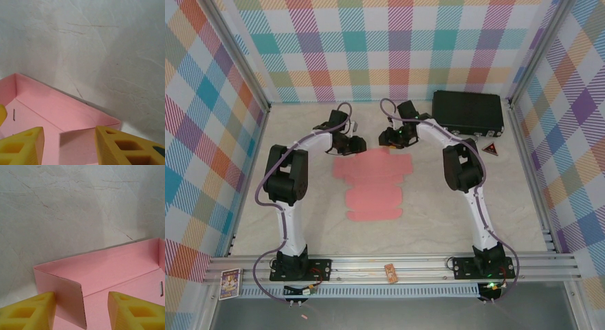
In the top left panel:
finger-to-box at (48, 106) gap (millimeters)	61
